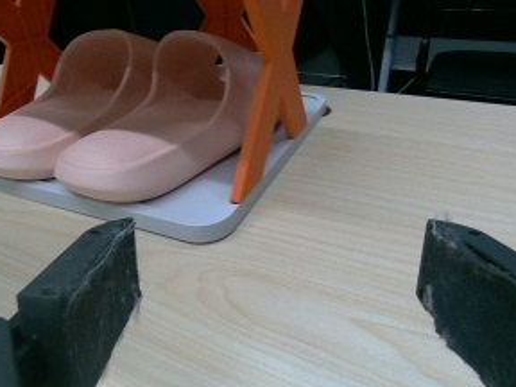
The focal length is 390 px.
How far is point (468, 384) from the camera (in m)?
0.15
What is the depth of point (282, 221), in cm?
25.1
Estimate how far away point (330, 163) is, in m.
0.31
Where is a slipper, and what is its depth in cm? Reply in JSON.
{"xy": [99, 86], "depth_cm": 38.0}
